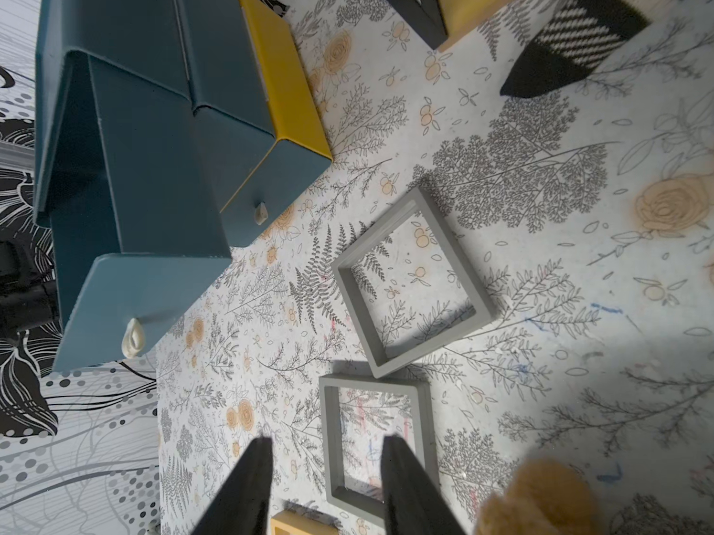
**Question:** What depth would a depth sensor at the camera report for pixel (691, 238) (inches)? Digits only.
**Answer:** 7.2

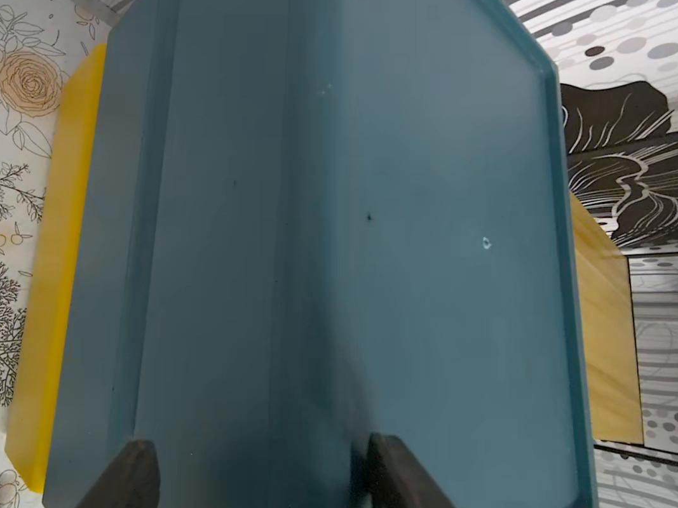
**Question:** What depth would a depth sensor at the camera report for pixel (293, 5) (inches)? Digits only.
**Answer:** 4.0

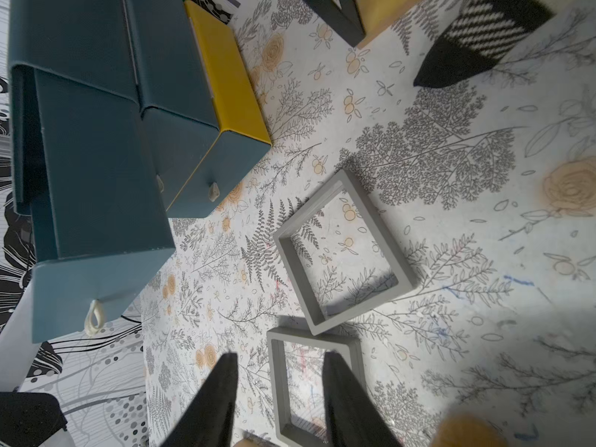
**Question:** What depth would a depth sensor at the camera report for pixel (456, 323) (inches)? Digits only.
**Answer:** 7.5

